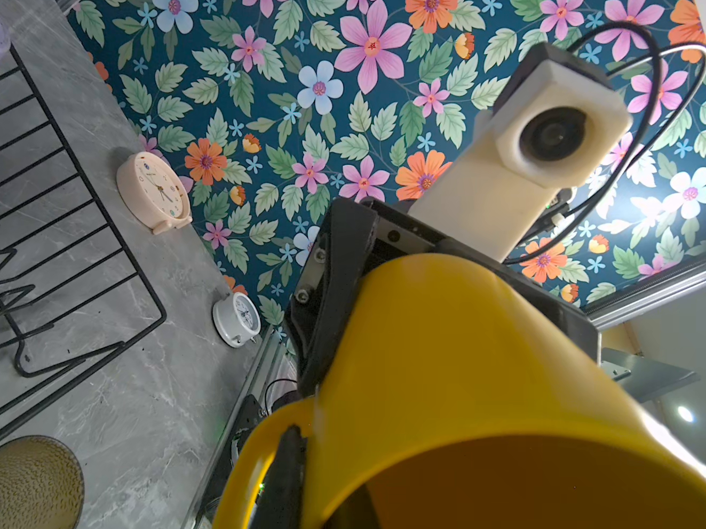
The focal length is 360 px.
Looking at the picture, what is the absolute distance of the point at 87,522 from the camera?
11.95 inches

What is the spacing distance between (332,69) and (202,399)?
0.577 metres

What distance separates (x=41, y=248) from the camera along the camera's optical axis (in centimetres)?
35.9

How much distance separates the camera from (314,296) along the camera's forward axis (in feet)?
0.437

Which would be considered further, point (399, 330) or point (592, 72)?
point (592, 72)

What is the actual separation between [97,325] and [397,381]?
441mm

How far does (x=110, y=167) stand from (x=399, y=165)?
0.510 metres

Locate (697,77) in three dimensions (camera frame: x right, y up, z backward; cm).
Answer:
(58.5, 30.2, -66.6)

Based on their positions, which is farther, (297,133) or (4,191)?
(297,133)

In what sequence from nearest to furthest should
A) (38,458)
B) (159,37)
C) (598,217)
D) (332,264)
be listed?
1. (332,264)
2. (38,458)
3. (159,37)
4. (598,217)

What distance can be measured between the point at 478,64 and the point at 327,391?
72.0 cm

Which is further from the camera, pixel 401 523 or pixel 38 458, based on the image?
pixel 38 458

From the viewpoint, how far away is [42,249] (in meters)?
0.360

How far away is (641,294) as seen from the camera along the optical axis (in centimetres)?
78.0

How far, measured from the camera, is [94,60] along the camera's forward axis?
641 mm

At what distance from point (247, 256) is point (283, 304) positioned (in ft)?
0.426

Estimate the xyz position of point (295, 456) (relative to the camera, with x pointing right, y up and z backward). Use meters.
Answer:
(-0.013, -0.040, -0.081)

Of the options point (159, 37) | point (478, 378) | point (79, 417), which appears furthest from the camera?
point (159, 37)

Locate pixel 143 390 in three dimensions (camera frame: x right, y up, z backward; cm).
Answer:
(-25.4, -14.2, -41.5)

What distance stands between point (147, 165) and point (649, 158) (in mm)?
903

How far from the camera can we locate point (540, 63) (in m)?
0.136

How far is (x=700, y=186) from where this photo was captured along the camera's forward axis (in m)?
0.734

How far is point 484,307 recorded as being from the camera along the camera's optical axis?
0.089 m
